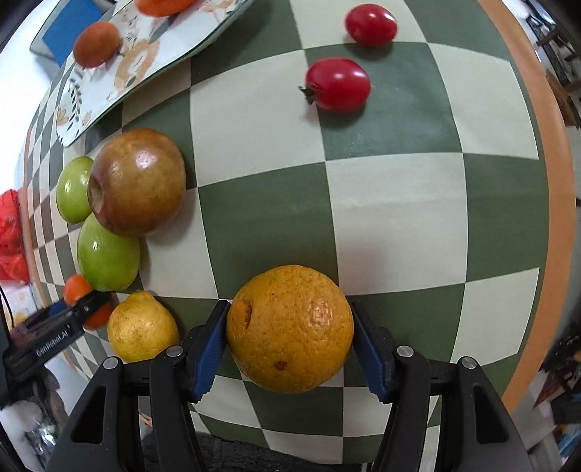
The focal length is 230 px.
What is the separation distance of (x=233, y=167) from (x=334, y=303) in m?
0.097

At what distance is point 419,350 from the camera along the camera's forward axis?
125mm

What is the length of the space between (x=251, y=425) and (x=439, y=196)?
0.258 m

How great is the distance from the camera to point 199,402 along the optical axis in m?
0.187

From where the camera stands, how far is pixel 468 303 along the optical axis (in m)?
0.113

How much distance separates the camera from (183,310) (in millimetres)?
163

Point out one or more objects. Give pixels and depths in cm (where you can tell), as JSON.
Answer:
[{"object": "red mesh bag", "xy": [8, 235]}, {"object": "rough-skinned yellow-orange citrus fruit", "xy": [289, 328], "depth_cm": 7.8}]

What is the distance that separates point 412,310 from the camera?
12.3 cm

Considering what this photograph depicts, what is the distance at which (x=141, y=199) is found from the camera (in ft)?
0.325

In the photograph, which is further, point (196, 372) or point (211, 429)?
point (211, 429)

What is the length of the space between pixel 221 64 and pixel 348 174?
0.116 meters

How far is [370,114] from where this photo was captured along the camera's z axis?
11.0 cm

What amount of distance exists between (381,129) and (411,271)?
8.2cm

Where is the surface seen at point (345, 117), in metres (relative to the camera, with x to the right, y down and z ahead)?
(0.030, -0.065, 0.114)

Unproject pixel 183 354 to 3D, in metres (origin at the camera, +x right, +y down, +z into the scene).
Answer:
(-0.039, 0.043, 0.070)

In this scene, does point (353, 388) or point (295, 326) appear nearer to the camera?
point (295, 326)

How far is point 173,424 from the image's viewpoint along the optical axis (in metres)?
0.038
